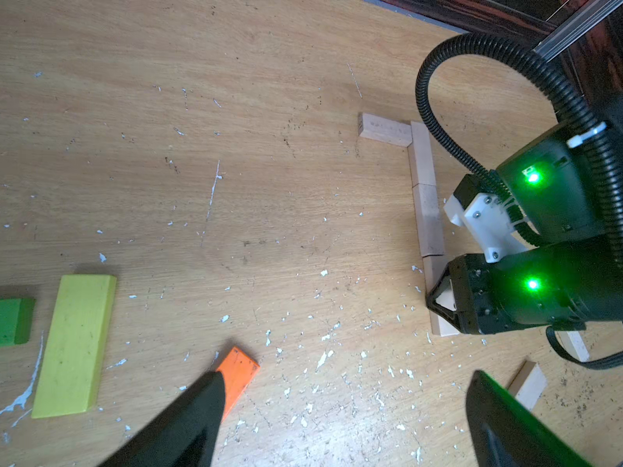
> how far away is the spot at (453, 350) from the camera in this shot
Use cm. Leave out the unit.
30.5
> Need the closer of the orange block @ (237, 373) and the spot at (375, 39) to the camera.
orange block @ (237, 373)
> Which object lies further away from the lens, the spot at (72, 322) or the spot at (325, 126)?
spot at (325, 126)
> Where along the depth axis is the spot at (574, 44), counting from the camera? Use cm. Leave out the unit.
52.2
> Find the distance between the spot at (88, 400) and the camera. Use cm. Leave out the unit.
20.2
> distance from camera to the spot at (115, 410)? Use cm. Leave out the unit.
21.3
> Between the spot at (115, 410) and the spot at (574, 44), what's the distance? Use cm. Leave out the unit.
94.7
> Let me check the distance from the orange block @ (237, 373) to the spot at (325, 126). Use cm. Leave out the unit.
26.9
